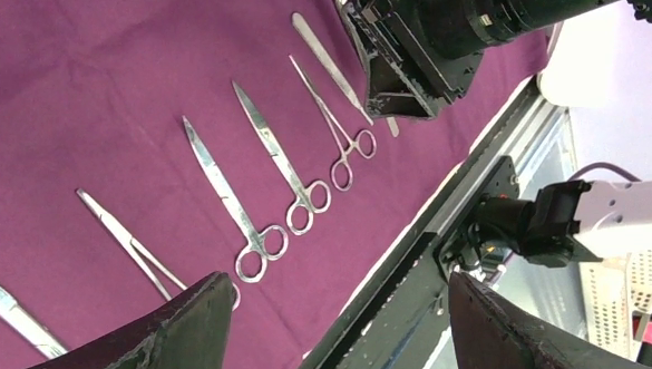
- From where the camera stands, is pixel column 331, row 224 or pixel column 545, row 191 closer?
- Of pixel column 331, row 224 and pixel column 545, row 191, nearest the camera position is pixel column 331, row 224.
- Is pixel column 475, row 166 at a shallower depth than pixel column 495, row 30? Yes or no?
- no
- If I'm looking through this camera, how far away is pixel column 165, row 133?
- The camera is separated from pixel column 165, row 133 by 12.5 inches.
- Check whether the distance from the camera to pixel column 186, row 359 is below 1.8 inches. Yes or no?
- no
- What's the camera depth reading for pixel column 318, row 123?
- The camera is separated from pixel column 318, row 123 by 16.1 inches.
